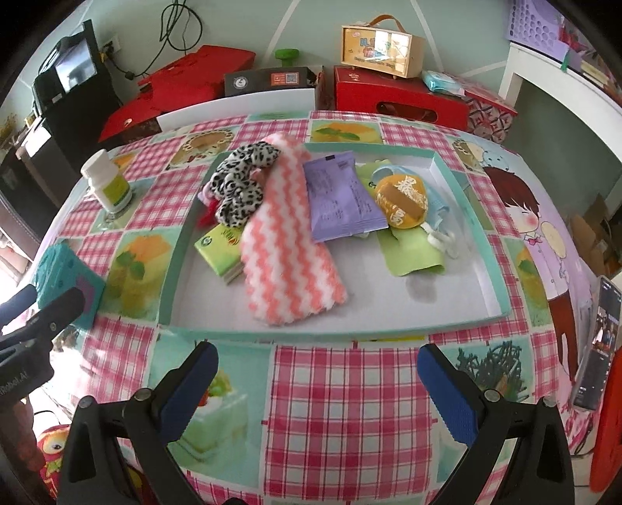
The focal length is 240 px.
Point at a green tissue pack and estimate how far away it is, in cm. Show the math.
Pixel: (219, 248)
Opposite edges: (208, 265), (240, 240)
Apparent size = sqrt((240 - 208)^2 + (265 - 240)^2) = 41 px
Real size ≈ 3.4 cm
Distance from the camera = focal length * real size / apparent size = 240 * 3.4 / 41 = 19.9 cm
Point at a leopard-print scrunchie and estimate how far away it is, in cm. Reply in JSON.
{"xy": [237, 186], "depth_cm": 17.0}
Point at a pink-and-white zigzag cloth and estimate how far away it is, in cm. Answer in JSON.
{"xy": [287, 232], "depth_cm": 18.5}
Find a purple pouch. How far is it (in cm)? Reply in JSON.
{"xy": [338, 198], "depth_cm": 19.7}
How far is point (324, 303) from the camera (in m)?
0.179
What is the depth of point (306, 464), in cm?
12.9
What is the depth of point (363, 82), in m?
0.393
